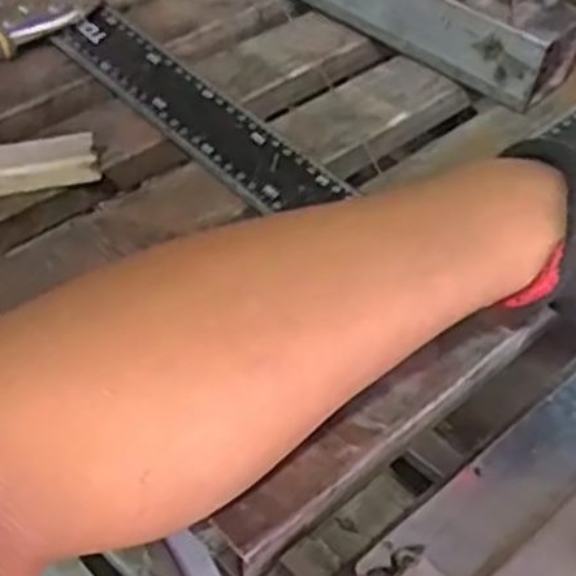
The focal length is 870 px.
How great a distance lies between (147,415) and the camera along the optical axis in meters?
0.298

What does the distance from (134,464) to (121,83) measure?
0.295 meters

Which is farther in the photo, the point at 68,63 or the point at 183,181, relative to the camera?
the point at 68,63

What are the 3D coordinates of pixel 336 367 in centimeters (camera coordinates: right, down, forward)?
(1.8, 3.0, 31.9)

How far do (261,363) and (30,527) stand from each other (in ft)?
0.327

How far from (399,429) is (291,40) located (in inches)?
11.97

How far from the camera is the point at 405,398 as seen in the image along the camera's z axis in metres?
0.383

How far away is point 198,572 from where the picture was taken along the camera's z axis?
57.0cm

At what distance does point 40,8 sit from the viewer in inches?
21.36

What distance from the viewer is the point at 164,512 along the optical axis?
1.019 ft

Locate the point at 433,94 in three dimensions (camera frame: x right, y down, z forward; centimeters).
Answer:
(9.1, -12.0, 55.6)

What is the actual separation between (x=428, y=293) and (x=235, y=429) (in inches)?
3.45

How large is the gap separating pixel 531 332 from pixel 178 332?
0.200 meters

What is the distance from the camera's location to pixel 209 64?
561 millimetres

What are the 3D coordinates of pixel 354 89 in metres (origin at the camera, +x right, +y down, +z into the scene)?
(0.041, -0.123, 0.555)

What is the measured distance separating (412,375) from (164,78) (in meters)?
0.250

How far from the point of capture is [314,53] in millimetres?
574

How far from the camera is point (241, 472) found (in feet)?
1.053

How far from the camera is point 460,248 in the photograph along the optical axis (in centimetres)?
32.9
